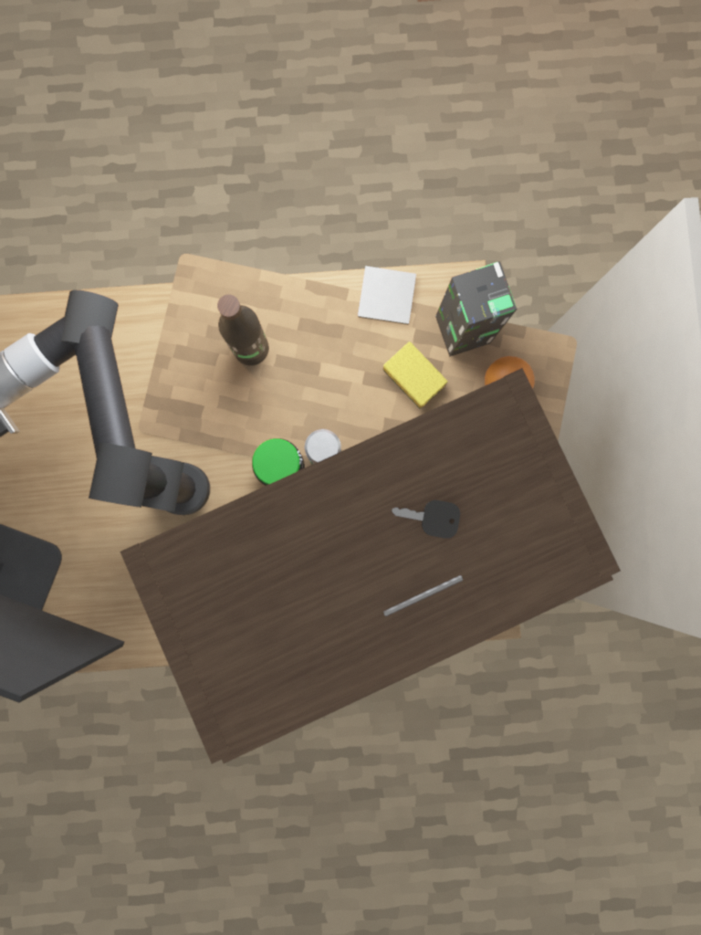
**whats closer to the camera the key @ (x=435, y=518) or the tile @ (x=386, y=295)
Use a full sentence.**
Comparing the key @ (x=435, y=518) with the tile @ (x=386, y=295), the nearer to the camera is the key.

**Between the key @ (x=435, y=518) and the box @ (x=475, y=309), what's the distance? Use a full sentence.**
The real-world distance between the key @ (x=435, y=518) and the box @ (x=475, y=309) is approximately 56.4 cm.

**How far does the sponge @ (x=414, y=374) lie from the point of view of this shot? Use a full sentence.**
The range from the camera to the sponge @ (x=414, y=374) is 116.1 cm.

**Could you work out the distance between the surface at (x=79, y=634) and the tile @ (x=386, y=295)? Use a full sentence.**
As the crow flies, the surface at (x=79, y=634) to the tile @ (x=386, y=295) is 70.2 cm.

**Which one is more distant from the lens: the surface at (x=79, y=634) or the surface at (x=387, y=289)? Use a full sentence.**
Of the surface at (x=79, y=634) and the surface at (x=387, y=289), the one farther from the camera is the surface at (x=387, y=289).

